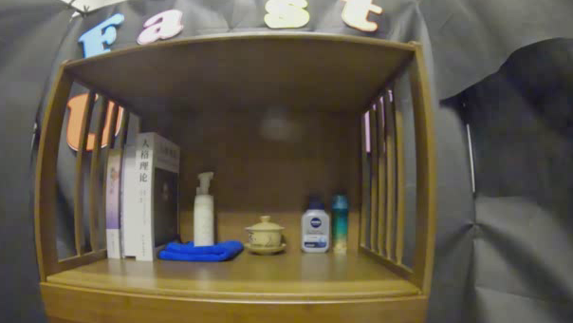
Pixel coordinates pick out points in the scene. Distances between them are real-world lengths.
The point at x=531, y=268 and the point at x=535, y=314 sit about 14.7 cm from each other.
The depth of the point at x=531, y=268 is 56.7 cm.
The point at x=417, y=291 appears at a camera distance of 32.0 cm.
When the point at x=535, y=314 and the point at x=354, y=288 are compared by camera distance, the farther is the point at x=535, y=314.
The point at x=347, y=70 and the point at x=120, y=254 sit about 56.8 cm from each other.
